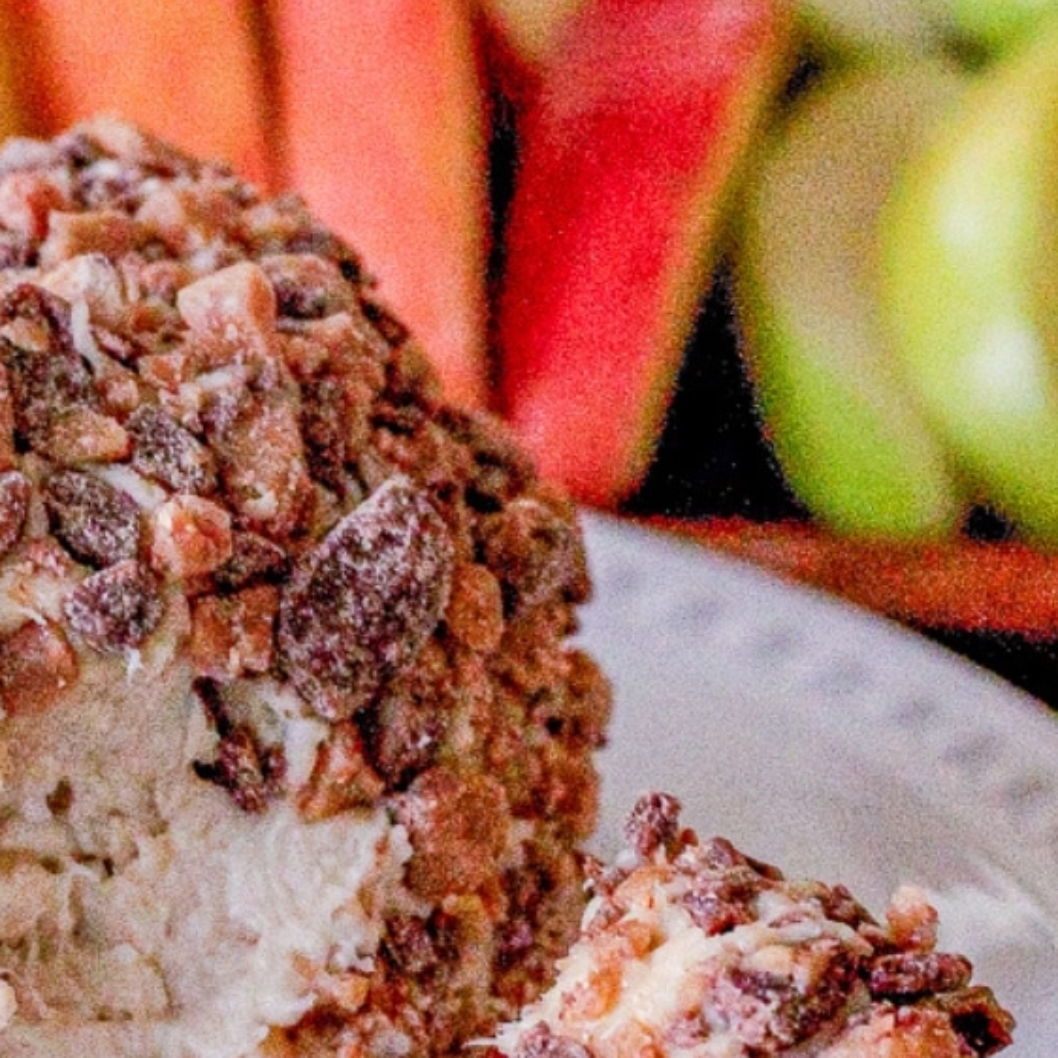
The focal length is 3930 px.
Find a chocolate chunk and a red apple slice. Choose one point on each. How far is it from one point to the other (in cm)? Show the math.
Chocolate chunk: at (366, 599), depth ≈ 29.5 cm
Red apple slice: at (386, 95), depth ≈ 45.7 cm
Gap across the image ≈ 5.8 cm
Depth gap = 45.7 − 29.5 = 16.2 cm
Total distance = √(gap across the image² + depth gap²) = √(5.8² + 16.2²) = 17.2 cm
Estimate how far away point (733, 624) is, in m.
0.395
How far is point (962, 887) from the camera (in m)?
0.345
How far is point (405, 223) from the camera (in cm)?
46.4
